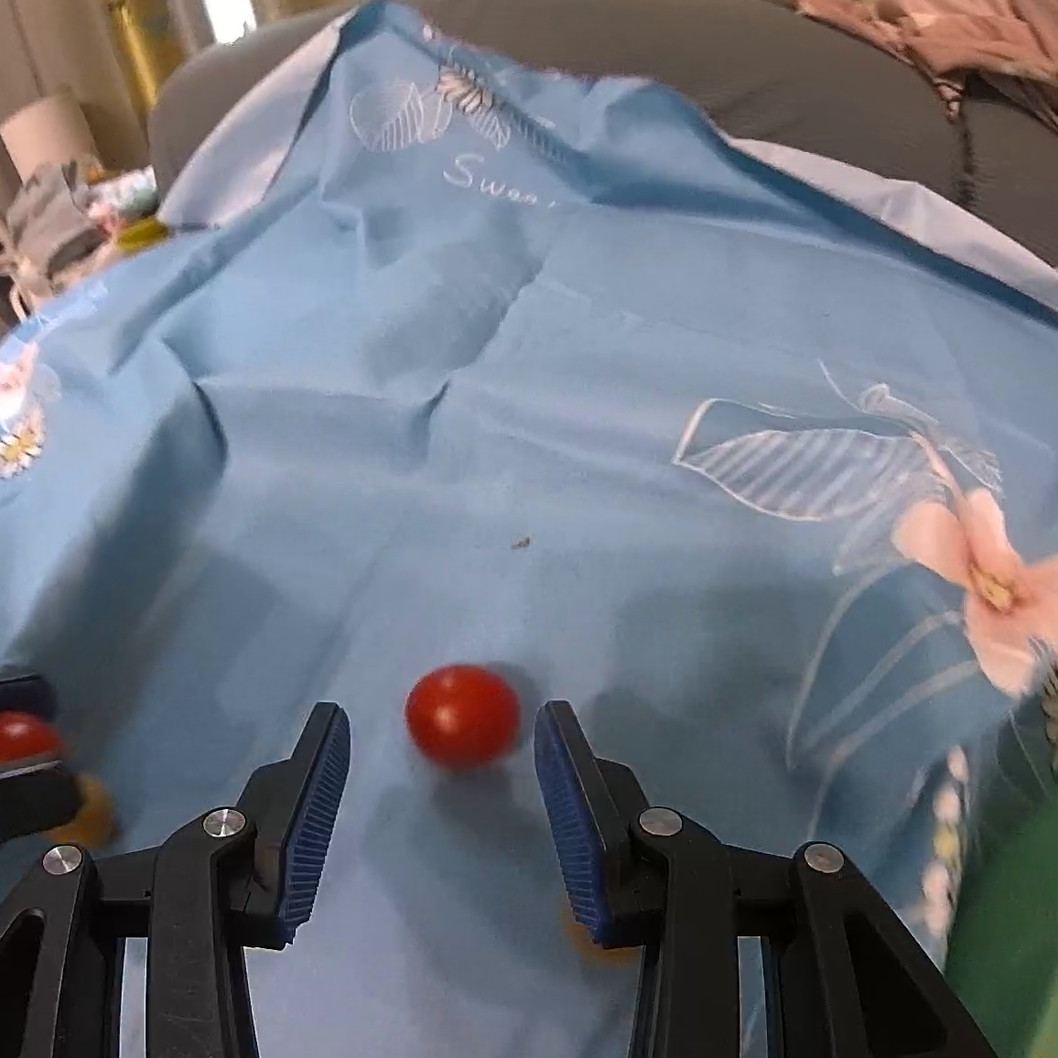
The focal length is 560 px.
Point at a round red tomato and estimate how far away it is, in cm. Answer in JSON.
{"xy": [464, 715], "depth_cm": 13.3}
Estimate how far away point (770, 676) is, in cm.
13.9
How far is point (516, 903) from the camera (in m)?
0.122
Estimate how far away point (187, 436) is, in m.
0.201
